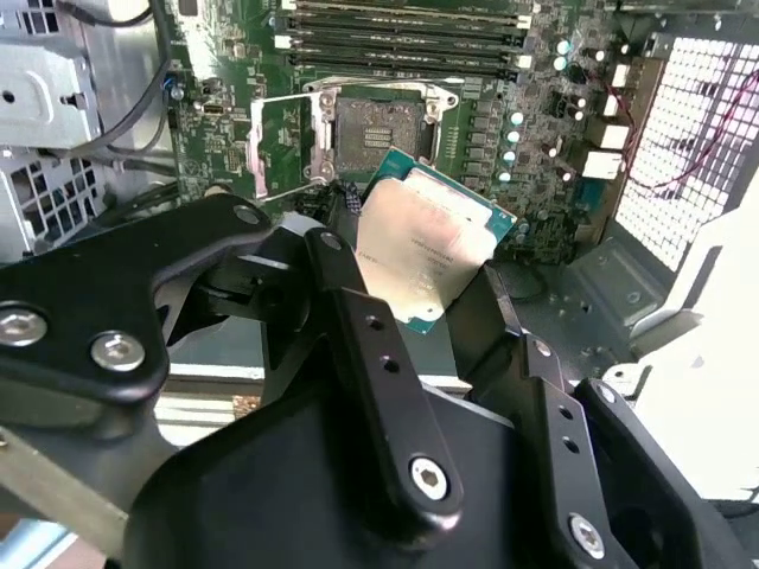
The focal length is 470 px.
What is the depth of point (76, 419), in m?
0.060
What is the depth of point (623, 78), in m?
0.293
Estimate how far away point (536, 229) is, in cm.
36.3
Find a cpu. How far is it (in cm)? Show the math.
Location: (429, 243)
Edge pixels: (360, 211), (473, 277)
Apparent size = √((473 - 360)² + (277 - 211)²) = 131 px
True size ≈ 4.3 cm
Distance = focal length × true size / apparent size = 470 × 4.3 / 131 = 15.4 cm
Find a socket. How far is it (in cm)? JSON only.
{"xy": [369, 129], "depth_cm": 32.1}
